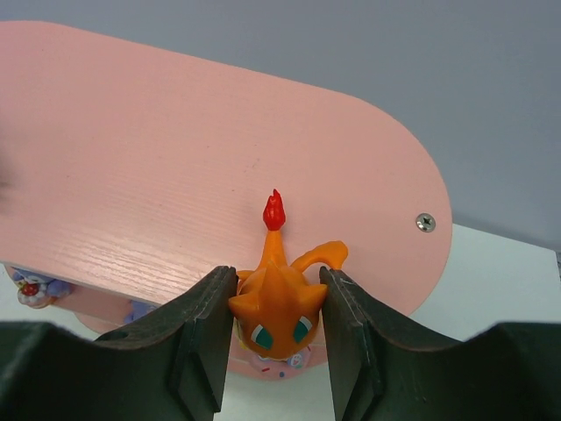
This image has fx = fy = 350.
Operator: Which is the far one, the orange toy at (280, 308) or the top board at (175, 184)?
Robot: top board
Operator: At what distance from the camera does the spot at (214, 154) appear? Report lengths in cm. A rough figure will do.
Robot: 23
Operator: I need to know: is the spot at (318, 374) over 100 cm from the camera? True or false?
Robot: false
